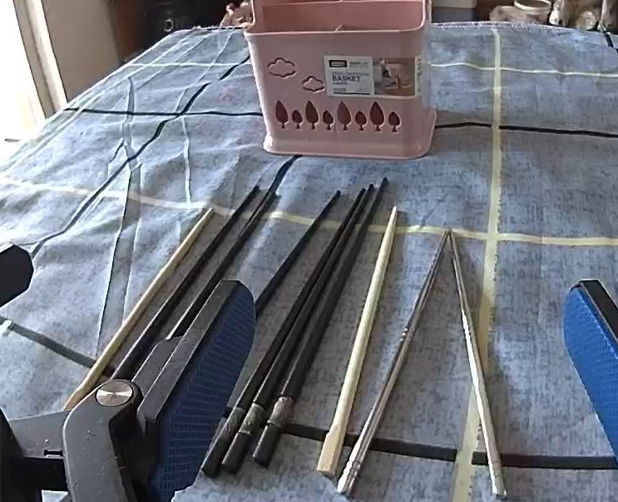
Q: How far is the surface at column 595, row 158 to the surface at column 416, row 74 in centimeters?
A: Estimated: 16cm.
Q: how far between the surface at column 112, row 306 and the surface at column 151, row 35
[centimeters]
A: I get 167cm.
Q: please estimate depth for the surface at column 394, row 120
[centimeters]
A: I'd say 41cm.
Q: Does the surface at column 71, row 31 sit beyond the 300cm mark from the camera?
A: No.
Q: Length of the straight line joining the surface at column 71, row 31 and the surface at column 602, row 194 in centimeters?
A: Best guess: 166cm.
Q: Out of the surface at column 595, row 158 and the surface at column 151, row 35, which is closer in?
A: the surface at column 595, row 158
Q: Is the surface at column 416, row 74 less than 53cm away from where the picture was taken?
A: Yes.
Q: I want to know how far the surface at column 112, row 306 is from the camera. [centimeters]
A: About 32cm from the camera.
